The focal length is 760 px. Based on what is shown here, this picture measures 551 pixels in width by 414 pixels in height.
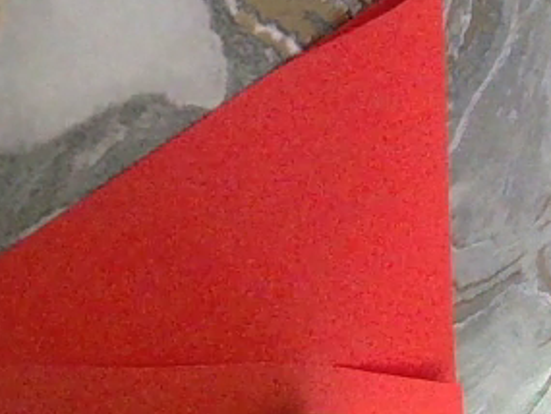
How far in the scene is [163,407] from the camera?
0.232 feet

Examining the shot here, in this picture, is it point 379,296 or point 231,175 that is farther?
point 379,296

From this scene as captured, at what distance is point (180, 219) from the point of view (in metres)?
0.065

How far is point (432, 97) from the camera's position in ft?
0.278

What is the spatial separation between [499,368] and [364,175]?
81 millimetres

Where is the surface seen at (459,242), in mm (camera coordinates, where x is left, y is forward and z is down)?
(-27, 111, 5)

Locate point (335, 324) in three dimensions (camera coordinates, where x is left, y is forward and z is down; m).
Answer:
(-0.007, 0.085, 0.013)

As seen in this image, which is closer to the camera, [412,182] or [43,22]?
[43,22]

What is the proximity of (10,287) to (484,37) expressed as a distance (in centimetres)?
6.6

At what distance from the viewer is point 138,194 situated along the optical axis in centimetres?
6.1

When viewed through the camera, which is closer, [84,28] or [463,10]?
[84,28]

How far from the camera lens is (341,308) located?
0.085 meters

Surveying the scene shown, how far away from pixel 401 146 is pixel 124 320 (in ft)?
0.120

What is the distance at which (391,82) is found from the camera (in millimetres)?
79

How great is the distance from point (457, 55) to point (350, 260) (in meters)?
0.029

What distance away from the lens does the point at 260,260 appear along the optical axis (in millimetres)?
73

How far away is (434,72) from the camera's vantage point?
84 millimetres

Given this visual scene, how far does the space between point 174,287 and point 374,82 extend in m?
0.029

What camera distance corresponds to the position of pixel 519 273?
0.135 metres

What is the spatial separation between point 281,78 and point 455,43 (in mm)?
31

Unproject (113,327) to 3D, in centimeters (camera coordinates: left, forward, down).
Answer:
(1.3, 6.3, 1.0)
